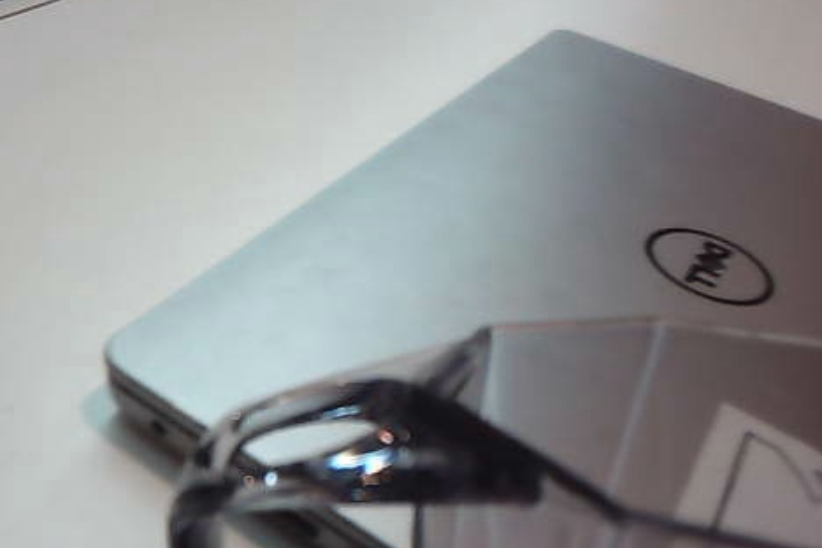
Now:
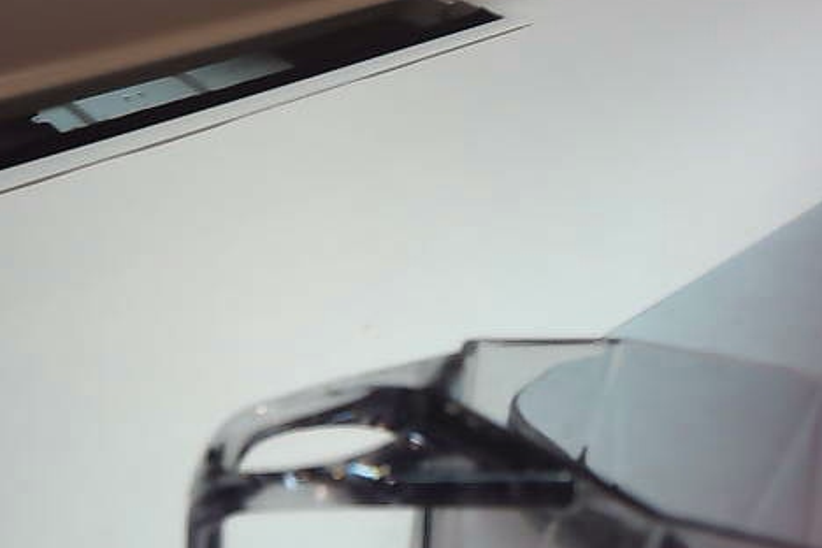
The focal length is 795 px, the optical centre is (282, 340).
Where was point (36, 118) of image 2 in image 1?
out of view
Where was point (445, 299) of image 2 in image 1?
[72, 242]
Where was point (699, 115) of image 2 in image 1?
[337, 39]
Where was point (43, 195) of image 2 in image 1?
out of view
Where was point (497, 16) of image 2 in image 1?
out of view
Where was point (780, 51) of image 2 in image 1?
out of view
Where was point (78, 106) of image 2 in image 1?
out of view
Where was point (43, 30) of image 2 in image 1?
out of view
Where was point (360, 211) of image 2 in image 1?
out of view
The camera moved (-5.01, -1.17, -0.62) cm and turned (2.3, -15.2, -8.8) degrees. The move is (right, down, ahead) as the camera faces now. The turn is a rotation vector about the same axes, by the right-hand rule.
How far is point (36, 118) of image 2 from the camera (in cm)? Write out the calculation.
Same point in image 1: out of view, so can't triangulate
Depth by eye ≈ 36.4 cm
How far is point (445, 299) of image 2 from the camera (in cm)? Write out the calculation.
Same point in image 1: (72, 242)
Lens distortion: small
With the camera's turn undone = (72, 242) rotated by (-2.3, 15.2, 8.8) degrees = (302, 263)
Disparity in x = 302 − 445 = -143 px
Pixels from centre = 302 − 282 = 20 px
Depth = (focal length × move right − pixels from centre × move ahead) / disparity = (795 × (-5.01) − 20 × (-0.62)) / (-143) = (-3982.95 − (-12.4)) / (-143) = -3970.55 / (-143) = 27.8 cm
